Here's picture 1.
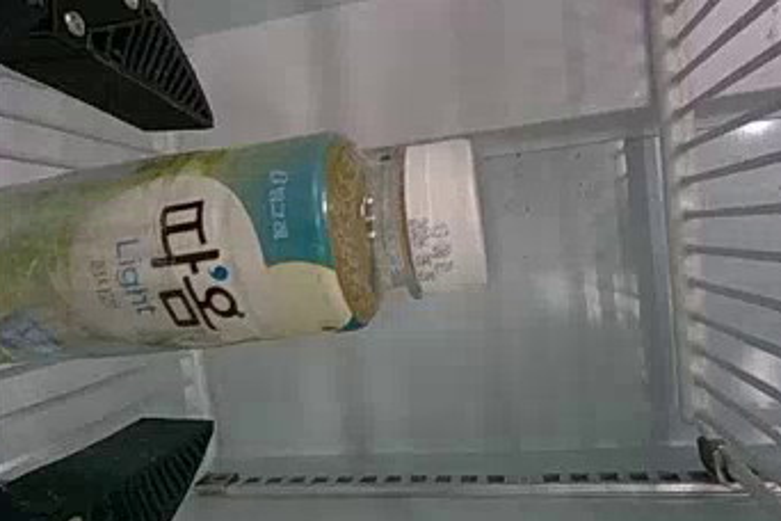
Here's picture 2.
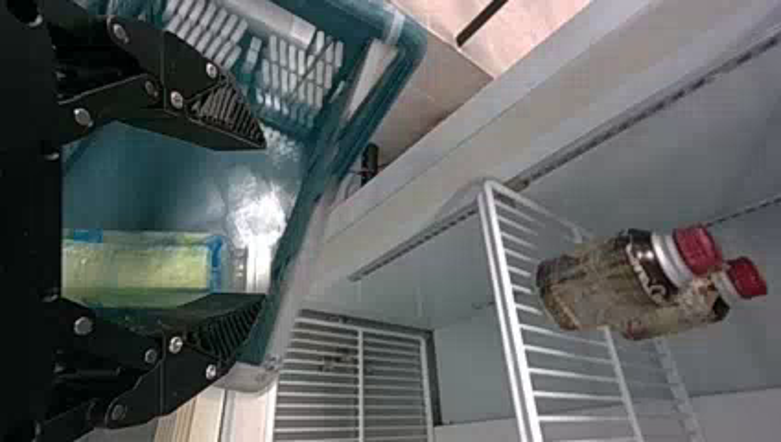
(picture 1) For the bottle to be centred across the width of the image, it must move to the right.
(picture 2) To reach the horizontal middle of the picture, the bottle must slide left.
